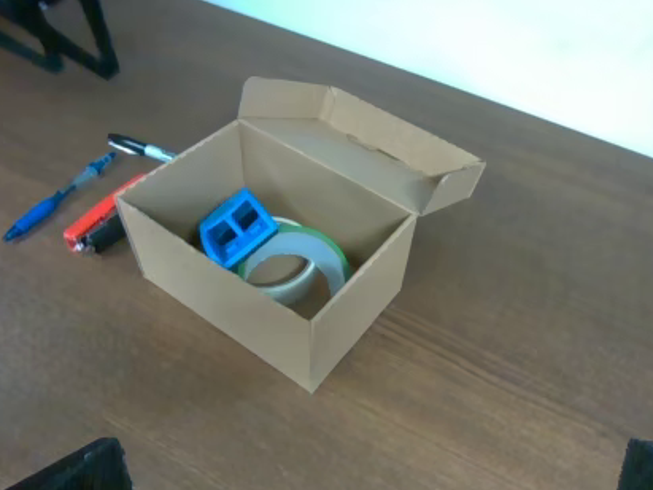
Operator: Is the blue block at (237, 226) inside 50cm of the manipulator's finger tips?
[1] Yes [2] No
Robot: 1
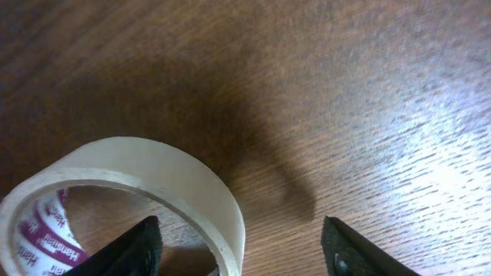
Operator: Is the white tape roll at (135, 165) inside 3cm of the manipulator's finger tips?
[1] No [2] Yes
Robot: 1
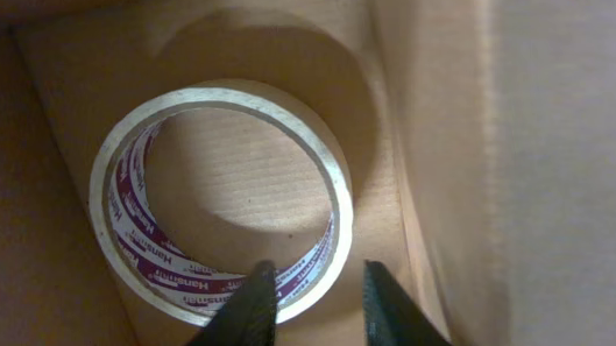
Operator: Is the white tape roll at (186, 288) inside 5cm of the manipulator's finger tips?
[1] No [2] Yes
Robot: 1
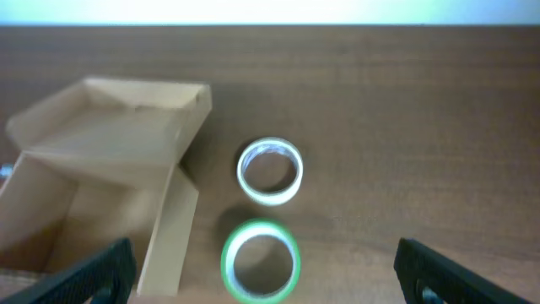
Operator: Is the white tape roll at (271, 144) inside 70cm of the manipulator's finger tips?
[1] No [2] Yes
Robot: 2
